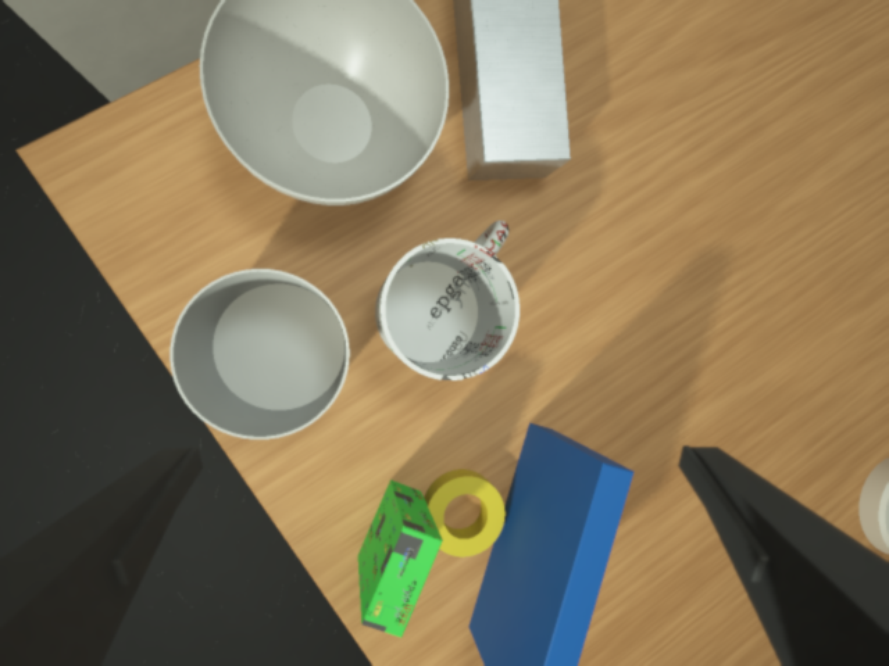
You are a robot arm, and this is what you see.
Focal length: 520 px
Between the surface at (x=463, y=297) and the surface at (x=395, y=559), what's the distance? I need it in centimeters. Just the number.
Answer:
18.1
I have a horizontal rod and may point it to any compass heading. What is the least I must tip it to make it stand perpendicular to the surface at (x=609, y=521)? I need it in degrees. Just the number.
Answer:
90
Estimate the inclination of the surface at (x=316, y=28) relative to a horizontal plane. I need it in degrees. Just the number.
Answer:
52
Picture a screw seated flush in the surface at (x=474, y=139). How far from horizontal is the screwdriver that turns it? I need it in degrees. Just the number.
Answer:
0
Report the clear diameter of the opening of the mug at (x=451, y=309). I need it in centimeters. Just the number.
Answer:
7.5
